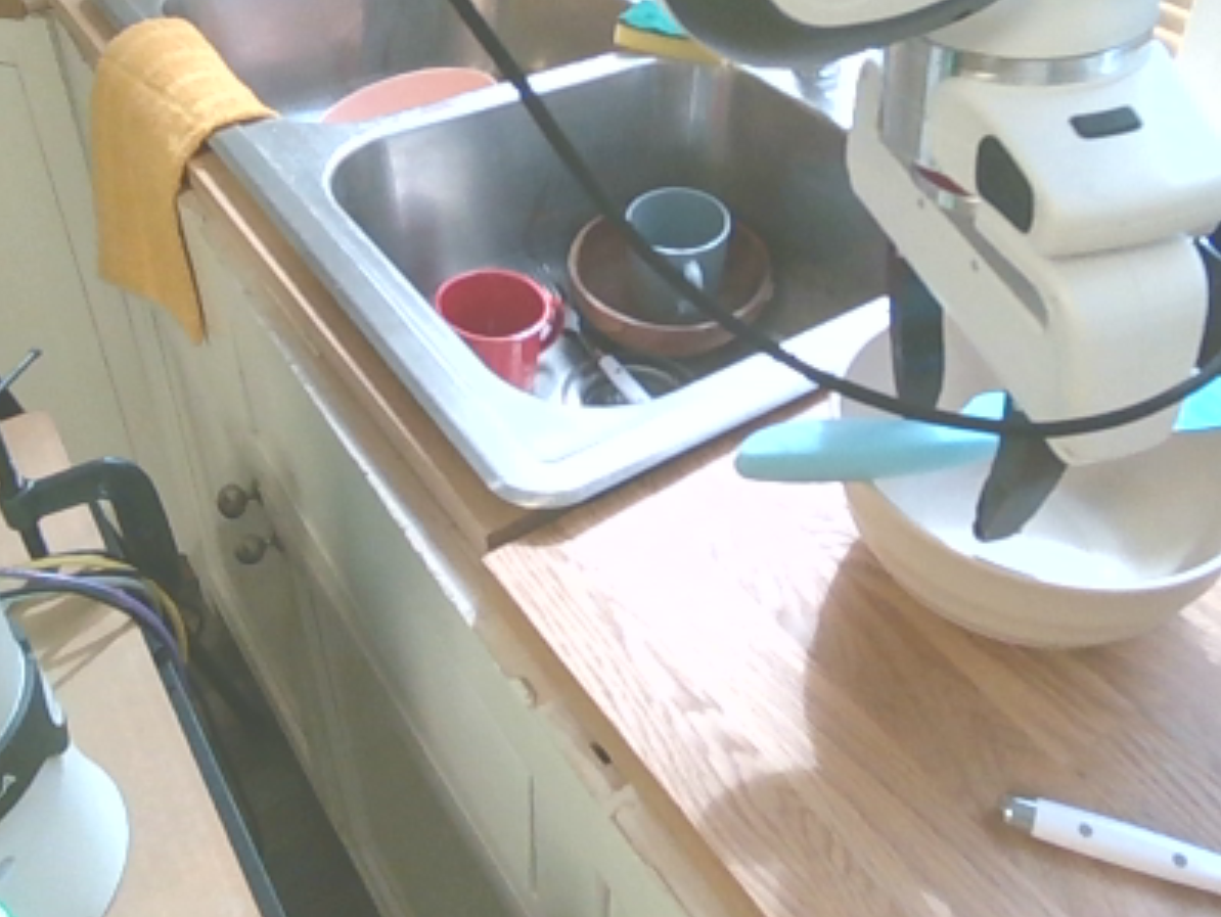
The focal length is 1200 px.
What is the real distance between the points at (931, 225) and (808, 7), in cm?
16.7
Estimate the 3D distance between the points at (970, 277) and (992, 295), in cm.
1.6
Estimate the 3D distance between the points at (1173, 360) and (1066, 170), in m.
0.07
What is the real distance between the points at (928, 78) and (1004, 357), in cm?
10.5
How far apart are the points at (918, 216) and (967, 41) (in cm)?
10.9
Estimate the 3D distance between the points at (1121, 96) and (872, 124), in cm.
14.1
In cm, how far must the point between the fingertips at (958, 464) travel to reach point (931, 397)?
4.0
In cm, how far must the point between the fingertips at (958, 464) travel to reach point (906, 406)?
4.0
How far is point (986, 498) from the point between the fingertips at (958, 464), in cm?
5.1
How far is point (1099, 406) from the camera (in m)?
0.38
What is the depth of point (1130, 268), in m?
0.36
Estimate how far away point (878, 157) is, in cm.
50.8
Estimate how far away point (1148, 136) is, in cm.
36.3
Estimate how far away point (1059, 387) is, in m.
0.39
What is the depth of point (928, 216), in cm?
46.9
